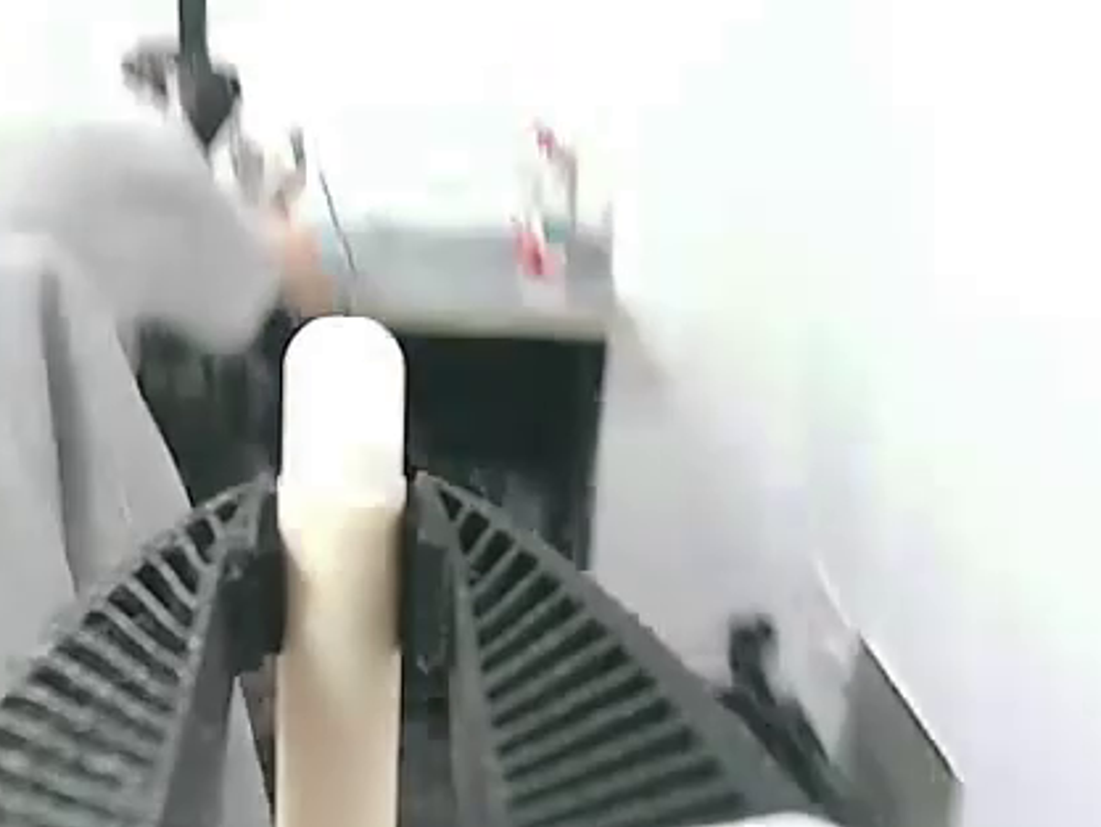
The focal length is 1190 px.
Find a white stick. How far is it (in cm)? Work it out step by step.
Location: (318, 653)
Edges: (287, 633), (398, 635)
Apparent span = √((398 - 287)² + (635 - 633)²) = 111 px
Physical span ≈ 1.3 cm
Distance = focal length · physical span / apparent span = 1190 · 1.3 / 111 = 13.9 cm
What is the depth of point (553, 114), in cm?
188.6
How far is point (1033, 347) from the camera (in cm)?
98.7
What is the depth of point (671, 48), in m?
1.717
